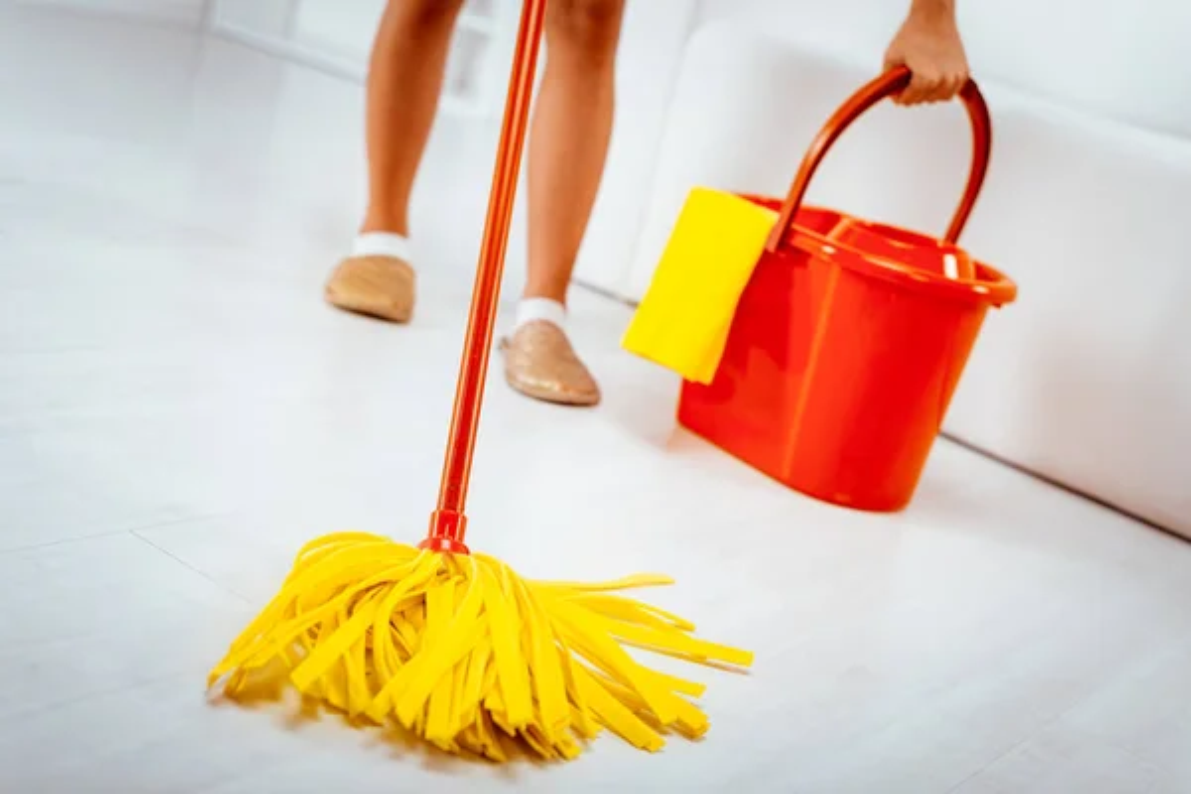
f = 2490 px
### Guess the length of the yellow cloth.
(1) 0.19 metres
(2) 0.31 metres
1

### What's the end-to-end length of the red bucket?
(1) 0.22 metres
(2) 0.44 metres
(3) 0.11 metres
2

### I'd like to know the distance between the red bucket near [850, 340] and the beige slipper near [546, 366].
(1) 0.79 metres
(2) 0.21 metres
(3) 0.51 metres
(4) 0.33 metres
4

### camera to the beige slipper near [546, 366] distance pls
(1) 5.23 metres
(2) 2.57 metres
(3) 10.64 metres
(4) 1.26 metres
2

